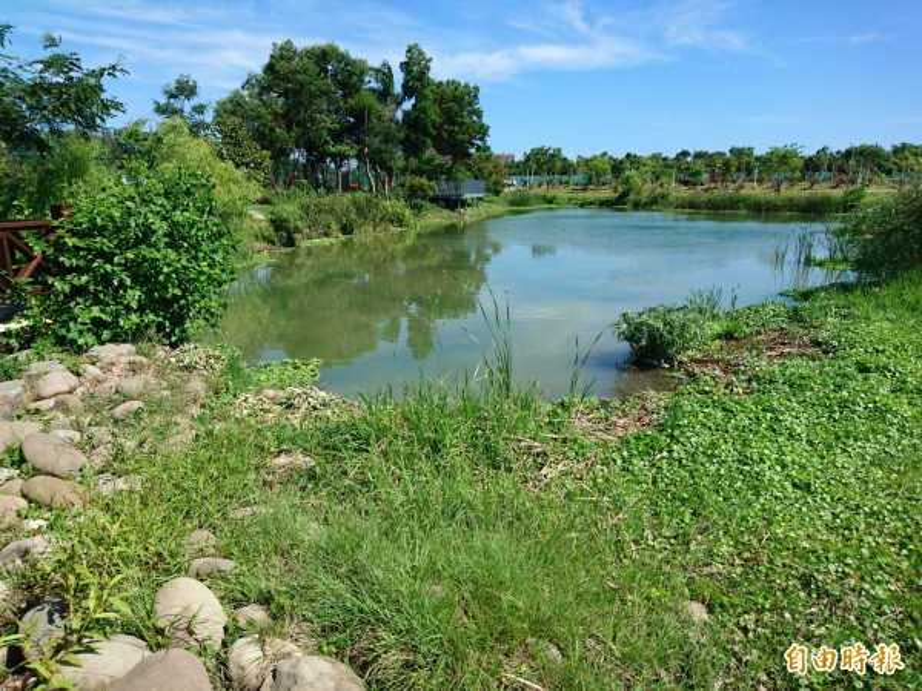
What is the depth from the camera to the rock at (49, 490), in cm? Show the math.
Edges: (22, 484), (85, 500)
Physical size across the line of sight ≈ 37.6 cm
Apparent size = √((85 - 22)² + (500 - 484)²) = 65 px
Focal length ≈ 600 px
Distance from the camera = focal length × physical size / apparent size = 600 × 37.6 / 65 = 347.1 cm
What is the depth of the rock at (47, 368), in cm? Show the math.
Edges: (24, 372), (65, 368)
Physical size across the line of sight ≈ 35.6 cm
Apparent size = √((65 - 24)² + (372 - 368)²) = 41 px
Distance from the camera = focal length × physical size / apparent size = 600 × 35.6 / 41 = 521.0 cm
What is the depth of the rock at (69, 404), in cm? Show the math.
Edges: (55, 397), (83, 411)
Physical size across the line of sight ≈ 24.8 cm
Apparent size = √((83 - 55)² + (411 - 397)²) = 31 px
Distance from the camera = focal length × physical size / apparent size = 600 × 24.8 / 31 = 480.0 cm
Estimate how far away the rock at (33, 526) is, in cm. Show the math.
Edges: (21, 526), (47, 524)
Physical size across the line of sight ≈ 13.3 cm
Apparent size = √((47 - 21)² + (526 - 524)²) = 26 px
Distance from the camera = focal length × physical size / apparent size = 600 × 13.3 / 26 = 306.9 cm
